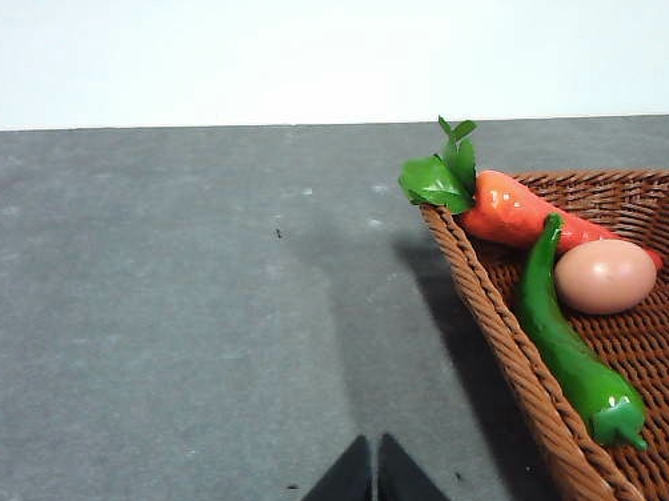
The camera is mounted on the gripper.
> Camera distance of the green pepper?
That's 252 mm.
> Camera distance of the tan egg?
That's 343 mm.
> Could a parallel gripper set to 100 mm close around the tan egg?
yes
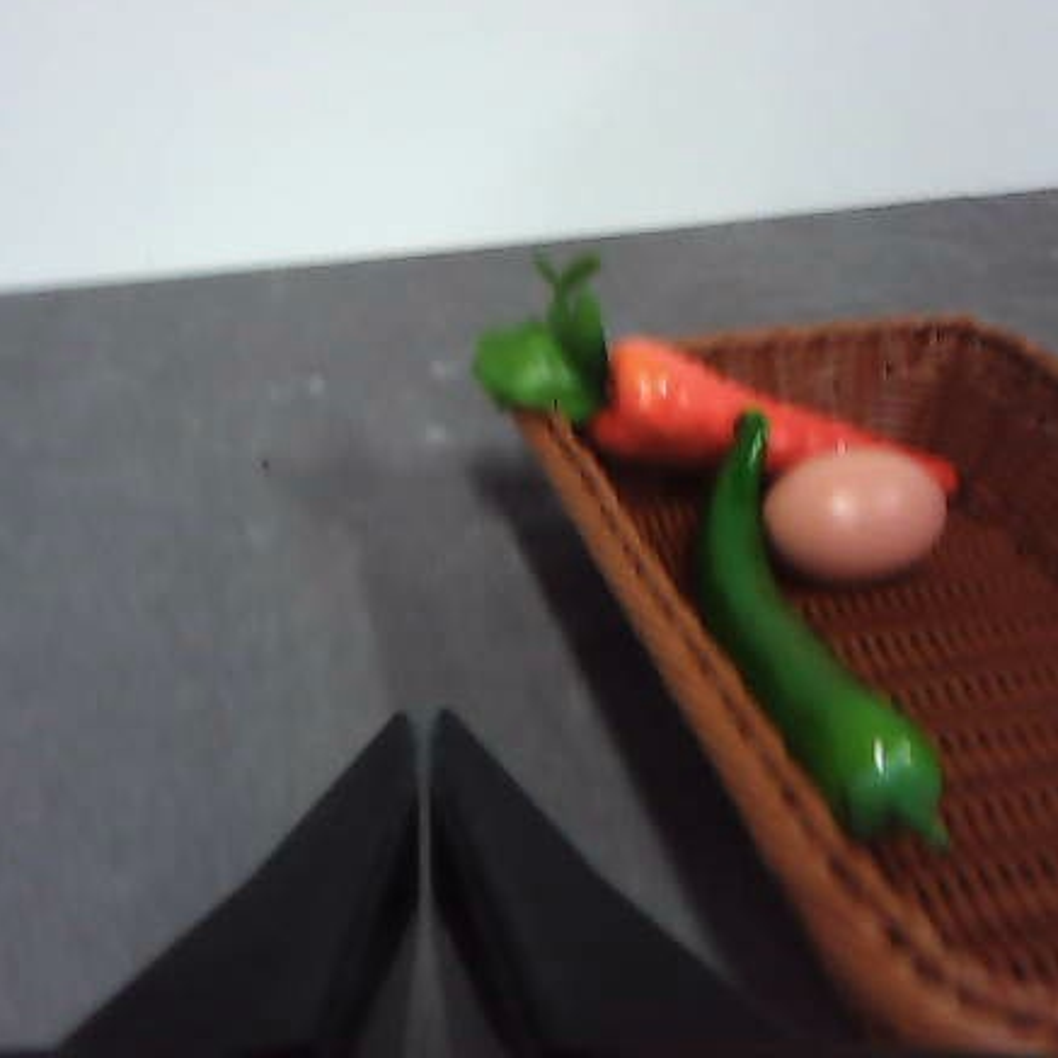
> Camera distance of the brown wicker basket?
That's 341 mm.
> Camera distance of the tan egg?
That's 346 mm.
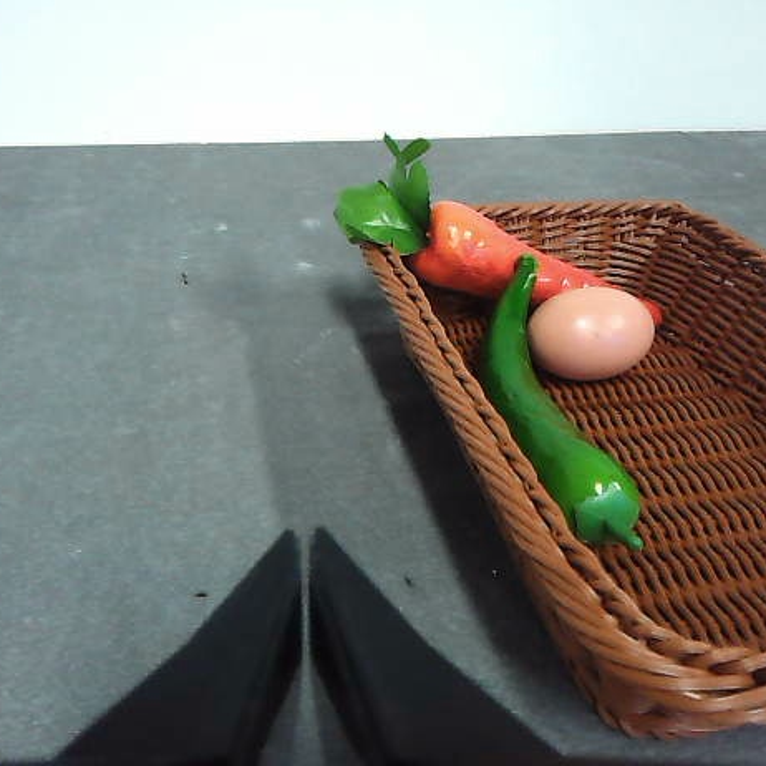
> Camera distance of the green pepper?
That's 250 mm.
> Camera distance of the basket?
That's 257 mm.
